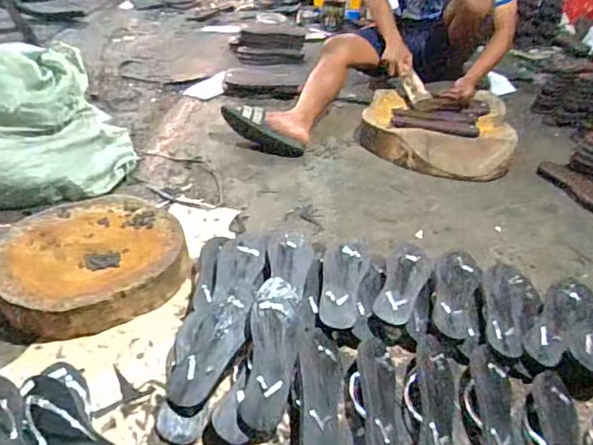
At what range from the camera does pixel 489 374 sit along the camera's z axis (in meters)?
0.87

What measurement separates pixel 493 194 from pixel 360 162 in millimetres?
384

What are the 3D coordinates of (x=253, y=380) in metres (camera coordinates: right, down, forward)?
(-0.068, 0.253, 0.822)

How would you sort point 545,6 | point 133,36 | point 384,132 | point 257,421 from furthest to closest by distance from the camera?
point 133,36
point 545,6
point 384,132
point 257,421

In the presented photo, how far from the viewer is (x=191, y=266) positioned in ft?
3.62

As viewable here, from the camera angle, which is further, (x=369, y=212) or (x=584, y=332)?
(x=369, y=212)

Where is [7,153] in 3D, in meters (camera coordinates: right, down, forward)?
(-0.713, -0.172, 1.305)

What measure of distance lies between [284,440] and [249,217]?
1.914ft

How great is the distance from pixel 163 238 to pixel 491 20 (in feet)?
3.86

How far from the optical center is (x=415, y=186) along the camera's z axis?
4.489 ft

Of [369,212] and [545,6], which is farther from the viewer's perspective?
[545,6]

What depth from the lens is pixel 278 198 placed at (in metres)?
1.32

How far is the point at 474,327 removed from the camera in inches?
37.80

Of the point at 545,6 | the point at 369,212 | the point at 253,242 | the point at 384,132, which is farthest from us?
the point at 545,6

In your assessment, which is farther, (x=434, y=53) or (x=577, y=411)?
(x=434, y=53)

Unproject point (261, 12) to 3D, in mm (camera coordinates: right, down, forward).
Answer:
(-165, -1009, 2452)

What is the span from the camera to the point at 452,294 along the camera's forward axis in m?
0.98

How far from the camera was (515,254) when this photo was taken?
115.3cm

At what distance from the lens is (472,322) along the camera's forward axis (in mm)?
971

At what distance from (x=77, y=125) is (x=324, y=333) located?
3.051 ft

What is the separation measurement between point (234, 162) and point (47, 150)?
1.555 ft

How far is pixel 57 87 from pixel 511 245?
1.20m

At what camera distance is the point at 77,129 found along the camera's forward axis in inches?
55.93
